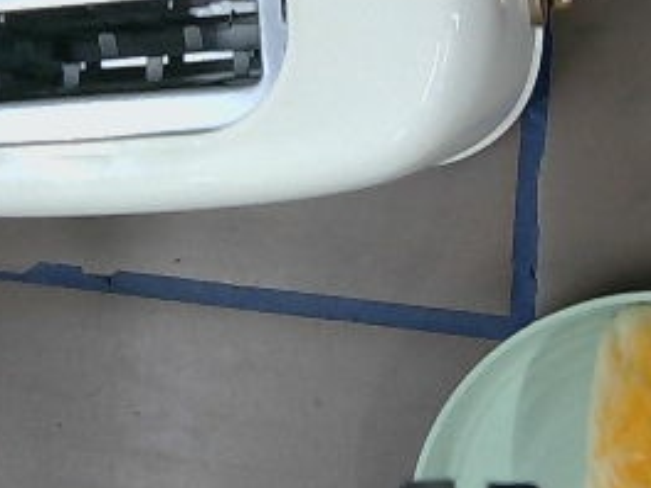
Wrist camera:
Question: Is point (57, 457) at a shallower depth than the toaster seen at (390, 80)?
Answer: No.

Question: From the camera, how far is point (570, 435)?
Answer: About 448 millimetres.

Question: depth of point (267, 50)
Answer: About 304 millimetres.

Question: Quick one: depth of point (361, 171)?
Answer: About 307 millimetres.

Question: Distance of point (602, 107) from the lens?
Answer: About 432 millimetres.

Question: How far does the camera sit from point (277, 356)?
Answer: About 484 millimetres.

